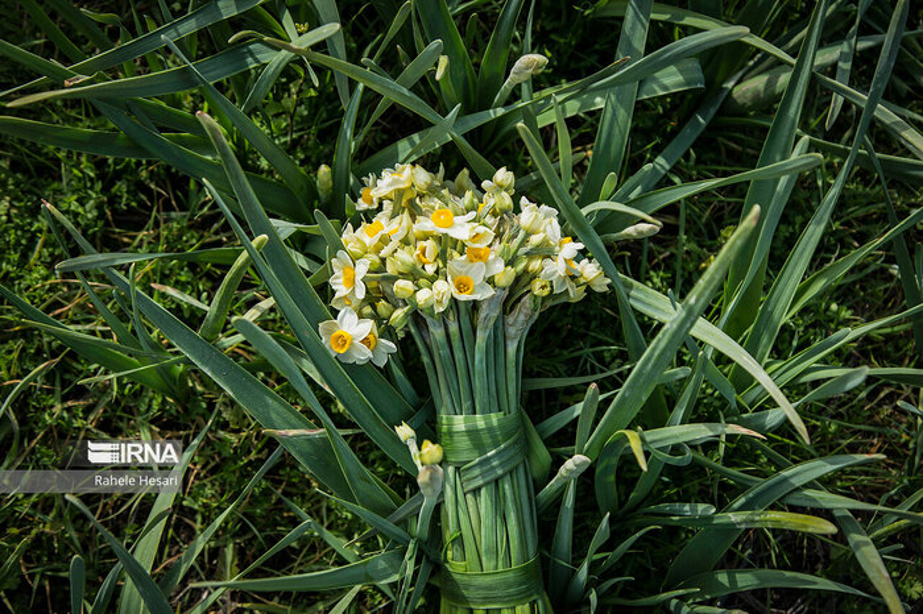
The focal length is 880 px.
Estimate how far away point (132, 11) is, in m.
0.69
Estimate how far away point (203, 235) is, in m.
0.71
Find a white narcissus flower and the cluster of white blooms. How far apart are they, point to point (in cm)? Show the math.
White narcissus flower: at (447, 223), depth ~ 53.8 cm
Cluster of white blooms: at (445, 254), depth ~ 54.6 cm
Difference across the image ~ 1.9 cm
Depth difference = 54.6 - 53.8 = 0.8 cm
Straight-line distance = sqrt(difference across the image**2 + depth difference**2) = sqrt(1.9**2 + 0.8**2) = 2.1 cm
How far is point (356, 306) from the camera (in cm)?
55.6
